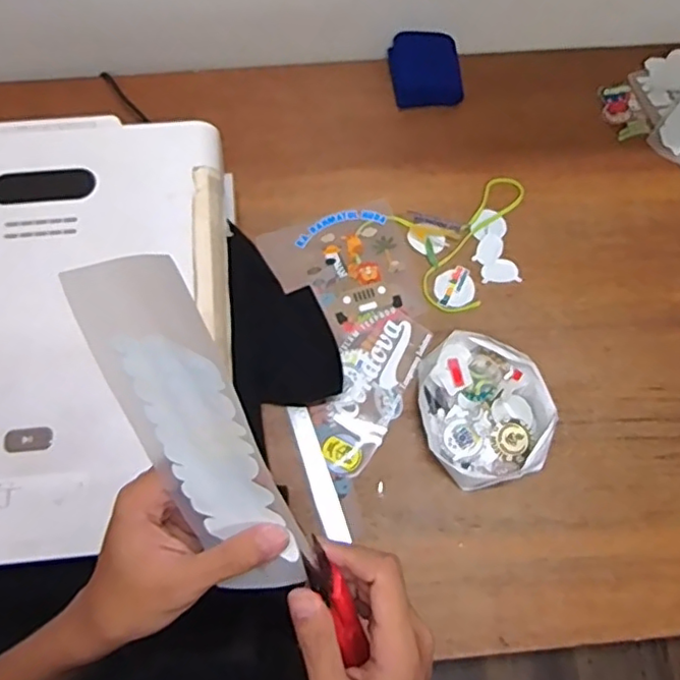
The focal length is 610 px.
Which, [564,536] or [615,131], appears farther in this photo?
[615,131]

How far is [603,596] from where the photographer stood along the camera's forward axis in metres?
0.756

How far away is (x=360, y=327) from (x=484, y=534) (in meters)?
0.320

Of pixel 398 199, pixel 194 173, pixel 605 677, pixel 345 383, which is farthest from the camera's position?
pixel 605 677

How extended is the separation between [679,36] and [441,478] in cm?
85.7

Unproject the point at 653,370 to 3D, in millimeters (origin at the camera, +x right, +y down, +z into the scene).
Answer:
(443, 42, 859)

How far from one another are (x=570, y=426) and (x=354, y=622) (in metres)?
0.559

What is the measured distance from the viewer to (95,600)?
328mm

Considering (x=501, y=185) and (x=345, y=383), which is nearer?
(x=345, y=383)

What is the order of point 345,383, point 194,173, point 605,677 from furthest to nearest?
1. point 605,677
2. point 345,383
3. point 194,173

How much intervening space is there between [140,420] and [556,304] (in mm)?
722

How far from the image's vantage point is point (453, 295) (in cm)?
87.7

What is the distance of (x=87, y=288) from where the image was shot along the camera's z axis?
267 millimetres

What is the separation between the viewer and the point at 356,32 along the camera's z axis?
1.006 m

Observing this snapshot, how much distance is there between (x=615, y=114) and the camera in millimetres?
980

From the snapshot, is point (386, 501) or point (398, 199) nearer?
point (386, 501)

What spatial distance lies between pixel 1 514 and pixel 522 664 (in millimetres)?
1297

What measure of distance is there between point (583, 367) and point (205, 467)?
2.253 feet

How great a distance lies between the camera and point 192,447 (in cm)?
30.3

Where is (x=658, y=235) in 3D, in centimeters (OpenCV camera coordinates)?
(48.0, -15.7, 91.6)

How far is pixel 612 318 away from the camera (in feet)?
2.908

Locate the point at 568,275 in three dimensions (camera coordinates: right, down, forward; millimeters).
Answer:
(338, -96, 899)

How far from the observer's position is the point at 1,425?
2.144 ft
